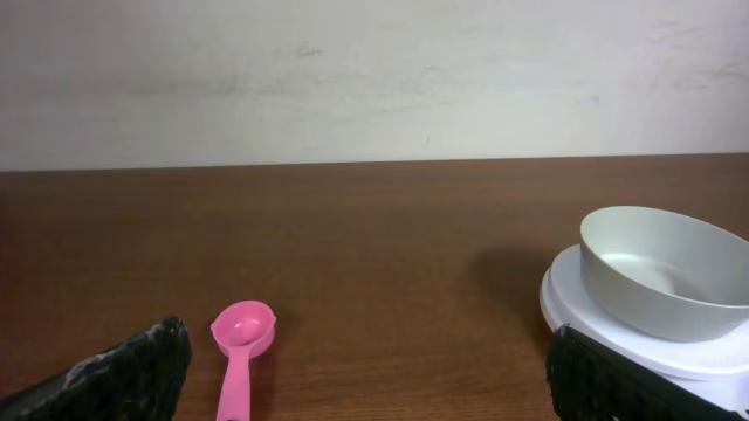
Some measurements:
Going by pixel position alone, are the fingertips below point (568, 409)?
No.
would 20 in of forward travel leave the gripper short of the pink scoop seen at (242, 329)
no
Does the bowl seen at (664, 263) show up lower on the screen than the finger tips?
No.
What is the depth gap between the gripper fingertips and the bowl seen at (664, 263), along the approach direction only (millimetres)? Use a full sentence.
To be level with the bowl seen at (664, 263), the gripper must still advance 190 mm.
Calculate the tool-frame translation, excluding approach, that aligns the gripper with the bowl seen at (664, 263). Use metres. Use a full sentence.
It's 0.239 m to the right and 0.103 m down in the gripper's frame.
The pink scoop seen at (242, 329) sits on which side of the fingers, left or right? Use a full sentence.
Relative to the end effector, the pink scoop seen at (242, 329) falls on the left.
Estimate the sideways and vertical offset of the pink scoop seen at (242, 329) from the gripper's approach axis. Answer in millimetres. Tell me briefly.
Move 104 mm to the left and 144 mm down.
